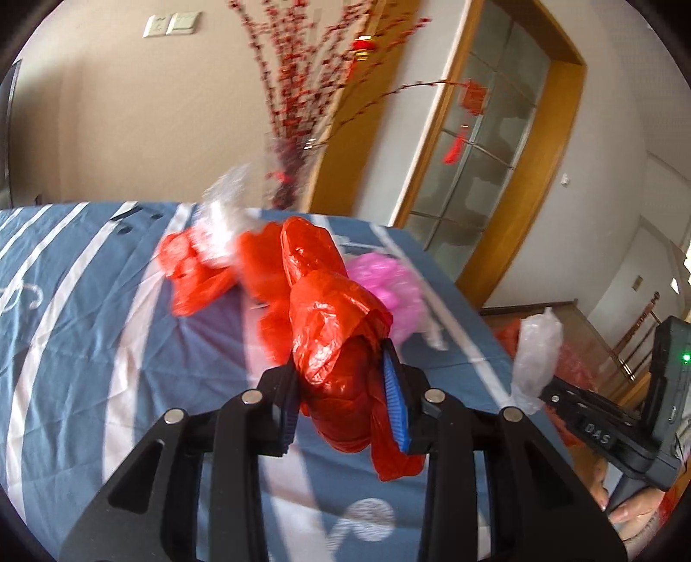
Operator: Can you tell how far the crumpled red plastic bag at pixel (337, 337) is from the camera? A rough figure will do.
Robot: 97 mm.
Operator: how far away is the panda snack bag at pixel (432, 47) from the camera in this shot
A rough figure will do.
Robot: Panda snack bag not found.
